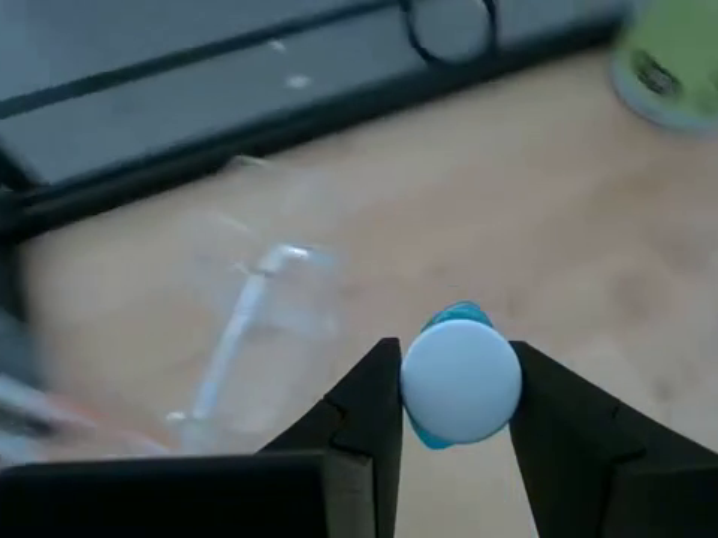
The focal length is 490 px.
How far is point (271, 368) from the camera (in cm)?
27.4
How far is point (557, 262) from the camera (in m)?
0.312
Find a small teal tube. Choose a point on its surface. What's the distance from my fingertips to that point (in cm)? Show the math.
Where the fingertips would meet: pixel (457, 358), depth ≈ 11.0 cm
Small teal tube: pixel (456, 384), depth ≈ 8.8 cm
Forward = object depth − fingertip depth = 8.8 − 11.0 = -2.2 cm
Right of the fingertips ≈ -0.2 cm
Down from the fingertips ≈ 0.1 cm
Distance = √(forward² + right² + down²) = √((-2.2)² + (-0.2)² + 0.1²) = 2.2 cm
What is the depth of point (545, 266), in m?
0.310
